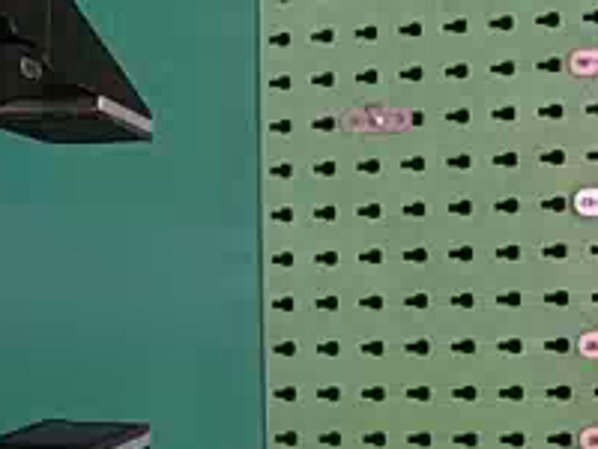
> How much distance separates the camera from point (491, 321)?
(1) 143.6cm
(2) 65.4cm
(2)
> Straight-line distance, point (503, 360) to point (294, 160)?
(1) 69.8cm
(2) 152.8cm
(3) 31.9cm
(3)
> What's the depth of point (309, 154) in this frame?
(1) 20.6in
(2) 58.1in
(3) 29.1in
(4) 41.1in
(3)
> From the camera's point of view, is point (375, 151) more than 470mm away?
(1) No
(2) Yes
(2)
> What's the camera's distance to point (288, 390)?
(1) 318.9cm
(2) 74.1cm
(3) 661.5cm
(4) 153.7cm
(2)
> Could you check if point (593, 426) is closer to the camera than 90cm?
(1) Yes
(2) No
(1)
